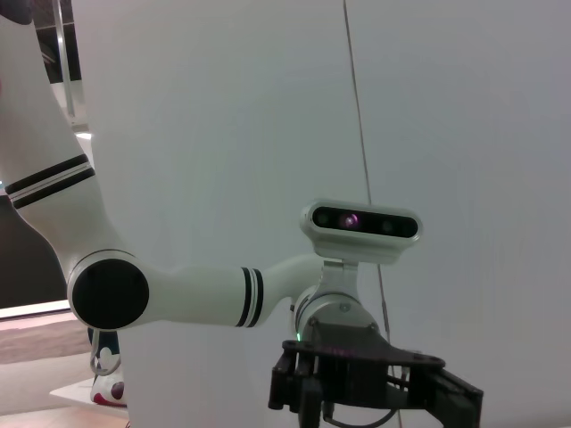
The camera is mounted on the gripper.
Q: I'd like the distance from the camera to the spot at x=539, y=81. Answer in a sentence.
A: From the viewpoint of this photo, the spot at x=539, y=81 is 81.4 cm away.
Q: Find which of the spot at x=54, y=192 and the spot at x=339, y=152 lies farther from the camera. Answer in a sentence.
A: Ranking the spot at x=54, y=192 and the spot at x=339, y=152 by depth, the farther comes out as the spot at x=339, y=152.
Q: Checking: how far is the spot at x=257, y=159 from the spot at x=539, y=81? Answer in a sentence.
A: The distance of the spot at x=257, y=159 from the spot at x=539, y=81 is about 43.6 cm.
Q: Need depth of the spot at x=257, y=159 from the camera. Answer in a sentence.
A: The spot at x=257, y=159 sits 81.1 cm from the camera.
